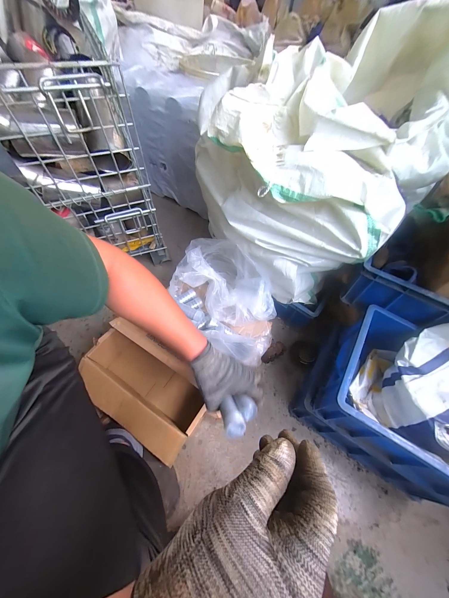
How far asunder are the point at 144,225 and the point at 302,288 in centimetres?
56.4

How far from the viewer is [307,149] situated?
430mm

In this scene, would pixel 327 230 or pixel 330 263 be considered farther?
pixel 330 263

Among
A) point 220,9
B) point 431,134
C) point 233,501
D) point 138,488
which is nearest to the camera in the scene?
point 233,501

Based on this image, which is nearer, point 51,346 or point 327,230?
point 51,346

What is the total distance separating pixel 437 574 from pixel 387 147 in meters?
0.982

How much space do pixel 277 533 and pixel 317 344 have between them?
0.700 meters

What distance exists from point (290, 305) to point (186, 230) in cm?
67.1

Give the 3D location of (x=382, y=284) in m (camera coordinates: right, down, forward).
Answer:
(0.378, -0.034, 0.518)

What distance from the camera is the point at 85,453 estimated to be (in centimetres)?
29.0

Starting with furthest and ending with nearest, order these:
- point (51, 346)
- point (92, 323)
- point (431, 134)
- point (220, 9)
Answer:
point (220, 9) > point (92, 323) > point (431, 134) > point (51, 346)

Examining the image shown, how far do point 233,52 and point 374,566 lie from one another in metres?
2.113

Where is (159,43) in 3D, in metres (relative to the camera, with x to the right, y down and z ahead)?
(-0.318, -1.242, 1.053)

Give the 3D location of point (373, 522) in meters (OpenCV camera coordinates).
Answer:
(0.380, 0.570, 0.552)

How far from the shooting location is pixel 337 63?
1.505 ft

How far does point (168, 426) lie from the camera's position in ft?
1.788

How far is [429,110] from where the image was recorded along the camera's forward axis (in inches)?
17.70

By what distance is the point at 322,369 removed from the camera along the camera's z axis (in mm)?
641

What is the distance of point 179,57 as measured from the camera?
1.037 metres

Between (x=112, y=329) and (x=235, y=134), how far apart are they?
0.600m

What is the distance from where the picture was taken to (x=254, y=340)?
616 mm

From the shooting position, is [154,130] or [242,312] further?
[154,130]

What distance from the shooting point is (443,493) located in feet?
1.489
